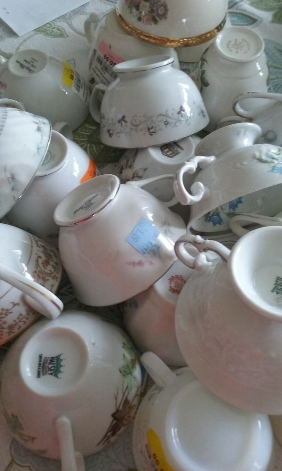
what depth is the blue price sticker at column 143, row 236 at
around 381 millimetres
Is pixel column 116, row 248 less than 300 millimetres from the camera? Answer yes or no.
no
How far off is the teacup at column 115, row 238 from whoever took this picture?
around 378 millimetres
